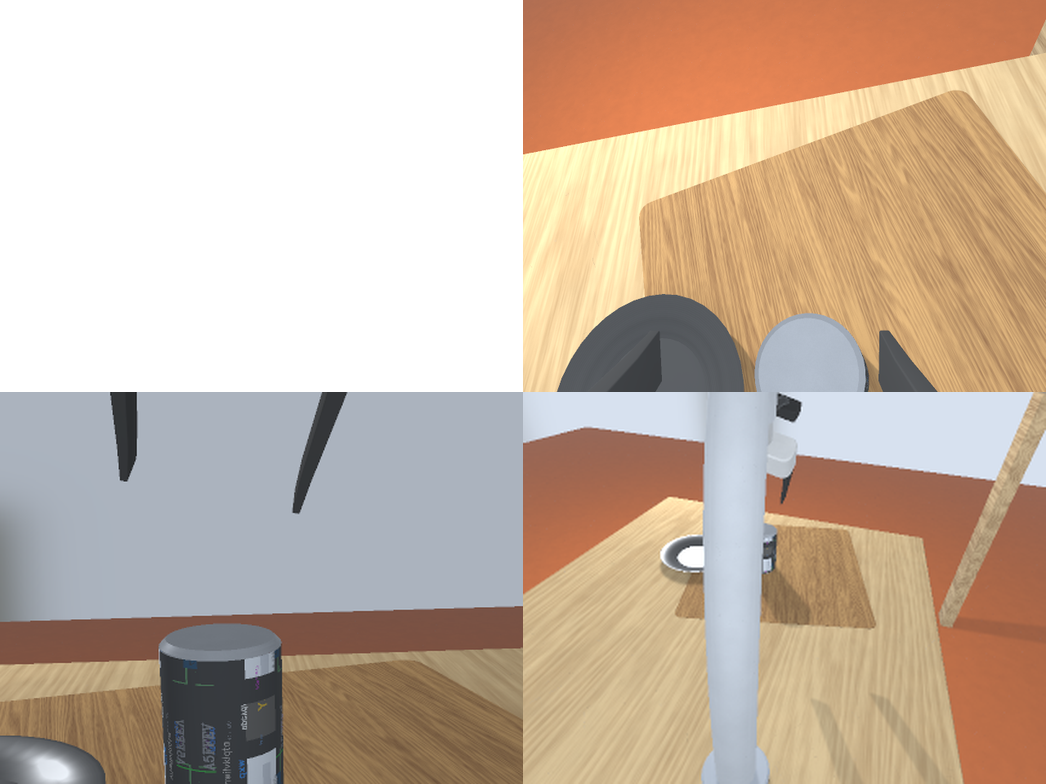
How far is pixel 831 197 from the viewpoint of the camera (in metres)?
0.41

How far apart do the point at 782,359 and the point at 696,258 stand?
8.03 inches

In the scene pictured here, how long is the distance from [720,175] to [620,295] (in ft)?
0.60

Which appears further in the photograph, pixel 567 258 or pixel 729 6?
pixel 729 6

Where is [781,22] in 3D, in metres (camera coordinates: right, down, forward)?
(-0.016, -0.943, 1.981)

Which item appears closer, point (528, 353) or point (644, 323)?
point (644, 323)

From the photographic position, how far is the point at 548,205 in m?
0.51

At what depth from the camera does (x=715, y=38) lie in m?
2.05

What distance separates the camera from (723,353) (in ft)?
1.14

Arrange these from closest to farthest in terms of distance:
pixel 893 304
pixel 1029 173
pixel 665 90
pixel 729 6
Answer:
pixel 893 304 < pixel 1029 173 < pixel 665 90 < pixel 729 6

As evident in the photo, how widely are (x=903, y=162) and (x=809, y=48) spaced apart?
1589mm

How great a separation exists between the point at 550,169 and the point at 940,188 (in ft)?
1.78

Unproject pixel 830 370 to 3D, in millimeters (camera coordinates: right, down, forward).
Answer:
(30, 112, 233)

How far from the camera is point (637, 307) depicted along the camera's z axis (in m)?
0.39

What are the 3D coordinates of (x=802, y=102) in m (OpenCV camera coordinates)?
(0.025, -0.127, 0.493)

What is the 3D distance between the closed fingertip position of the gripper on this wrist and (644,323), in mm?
272

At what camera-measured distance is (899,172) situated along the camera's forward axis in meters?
0.41

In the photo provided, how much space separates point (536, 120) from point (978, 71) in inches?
91.14

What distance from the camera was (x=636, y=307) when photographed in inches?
15.25

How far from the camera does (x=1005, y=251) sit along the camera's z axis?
34.7 centimetres

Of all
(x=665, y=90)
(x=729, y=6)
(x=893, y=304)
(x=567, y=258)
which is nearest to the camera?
(x=893, y=304)

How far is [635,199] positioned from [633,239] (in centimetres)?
5.8

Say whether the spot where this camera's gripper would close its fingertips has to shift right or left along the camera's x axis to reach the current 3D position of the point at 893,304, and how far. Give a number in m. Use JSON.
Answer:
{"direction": "right", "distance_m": 0.111}

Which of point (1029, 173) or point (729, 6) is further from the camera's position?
point (729, 6)

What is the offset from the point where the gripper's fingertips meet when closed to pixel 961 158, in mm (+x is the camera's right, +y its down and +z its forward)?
(203, -112, 242)

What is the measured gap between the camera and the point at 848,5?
192.6cm

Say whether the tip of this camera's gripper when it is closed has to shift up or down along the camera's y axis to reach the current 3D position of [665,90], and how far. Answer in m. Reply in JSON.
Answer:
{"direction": "up", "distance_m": 0.635}
